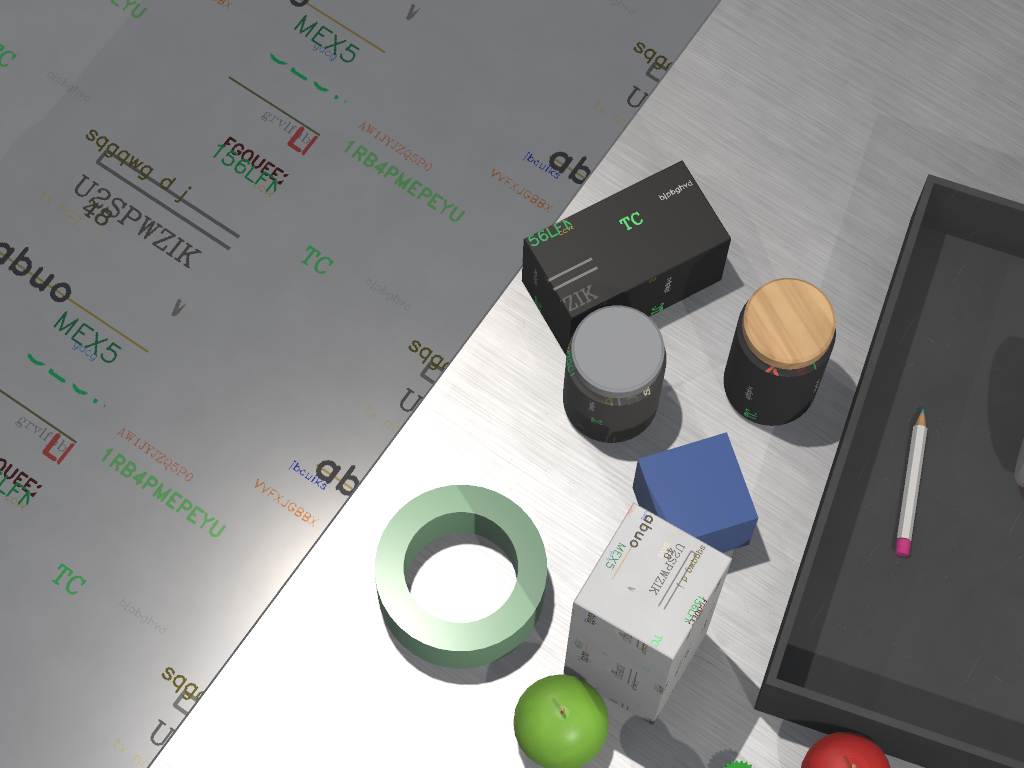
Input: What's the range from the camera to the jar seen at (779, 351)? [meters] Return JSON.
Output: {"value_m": 1.65}
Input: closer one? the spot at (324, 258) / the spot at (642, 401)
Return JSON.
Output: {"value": "spot at (642, 401)"}
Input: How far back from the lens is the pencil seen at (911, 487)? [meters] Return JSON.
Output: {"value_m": 1.74}
